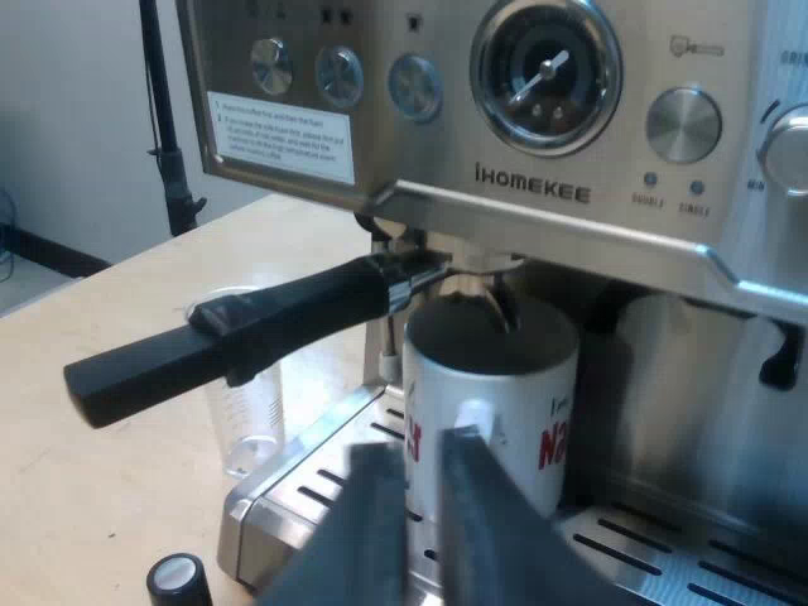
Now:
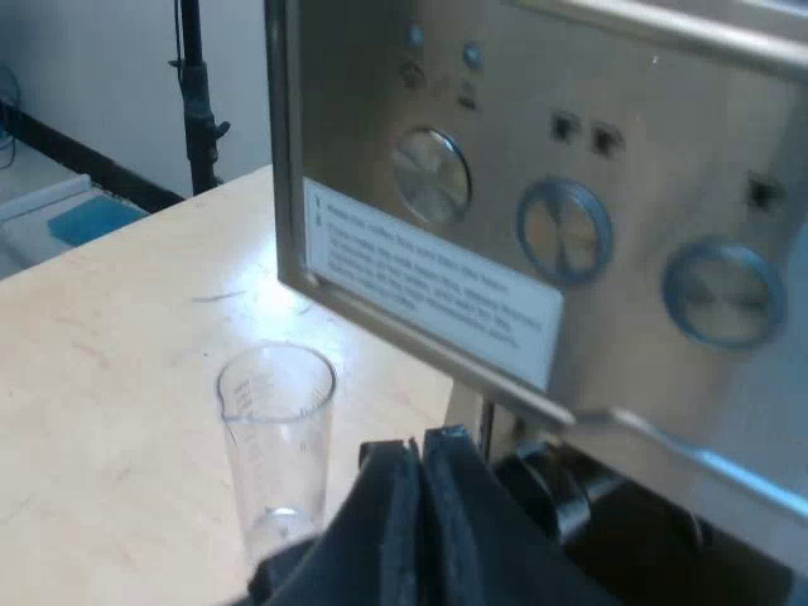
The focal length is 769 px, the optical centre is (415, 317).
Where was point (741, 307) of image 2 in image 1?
[424, 91]
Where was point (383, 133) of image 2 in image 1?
[243, 47]
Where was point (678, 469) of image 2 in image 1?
[423, 205]
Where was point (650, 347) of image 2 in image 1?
[394, 132]
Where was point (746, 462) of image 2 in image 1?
[450, 185]
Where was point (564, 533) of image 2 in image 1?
[397, 301]
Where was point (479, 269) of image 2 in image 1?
[306, 116]
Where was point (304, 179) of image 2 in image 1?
[208, 93]
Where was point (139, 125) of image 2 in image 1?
[129, 225]
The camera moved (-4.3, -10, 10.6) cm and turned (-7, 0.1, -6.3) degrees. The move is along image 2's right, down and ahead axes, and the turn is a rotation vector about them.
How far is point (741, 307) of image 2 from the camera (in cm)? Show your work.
Match in image 1: (424, 91)
Lens distortion: small
Corrected for the turn = (424, 91) rotated by (7, -0.1, 6.3) degrees = (454, -13)
Disparity in y = -13 - 307 = -320 px
Pixels from centre = -13 - 317 = -330 px
Depth = (focal length · move down - pixels from centre · move ahead) / disparity = (769 · (-10) - (-330) · 10.6) / (-320) = (-7690 - (-3498)) / (-320) = -4192 / (-320) = 13.1 cm
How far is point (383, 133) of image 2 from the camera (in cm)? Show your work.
Match in image 1: (243, 47)
Lens distortion: small
Corrected for the turn = (243, 47) rotated by (7, -0.1, 6.3) degrees = (270, -83)
Disparity in y = -83 - 133 = -216 px
Pixels from centre = -83 - 317 = -400 px
Depth = (focal length · move down - pixels from centre · move ahead) / disparity = (769 · (-10) - (-400) · 10.6) / (-216) = (-7690 - (-4240)) / (-216) = -3450 / (-216) = 16.0 cm
